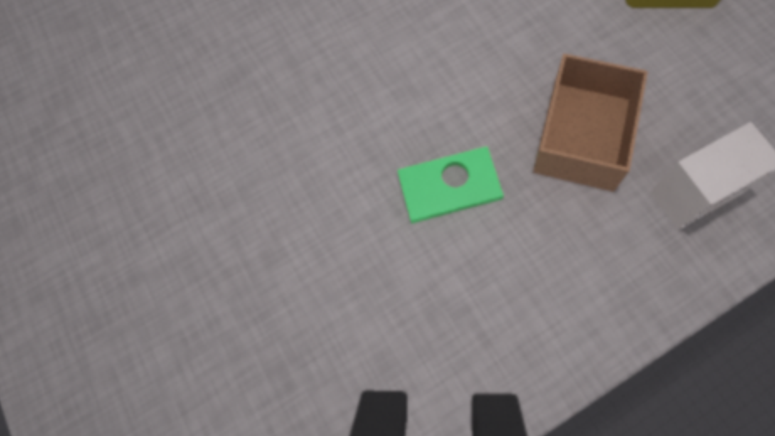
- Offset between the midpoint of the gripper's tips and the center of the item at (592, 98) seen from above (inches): 9.4
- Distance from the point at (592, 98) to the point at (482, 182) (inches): 4.9
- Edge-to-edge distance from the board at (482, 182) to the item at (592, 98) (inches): 1.2
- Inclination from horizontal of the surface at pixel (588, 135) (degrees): 0
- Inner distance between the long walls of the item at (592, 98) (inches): 2.4
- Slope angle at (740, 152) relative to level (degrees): 0
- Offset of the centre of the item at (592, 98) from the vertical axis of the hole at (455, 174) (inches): 4.5
